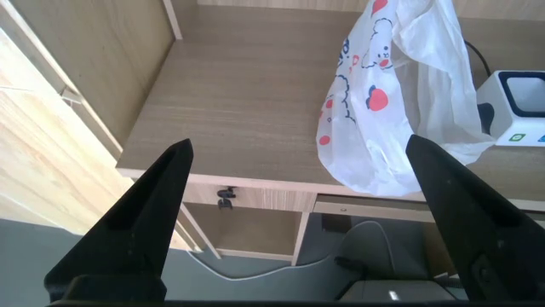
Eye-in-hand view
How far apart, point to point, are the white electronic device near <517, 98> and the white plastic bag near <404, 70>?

17.8 cm

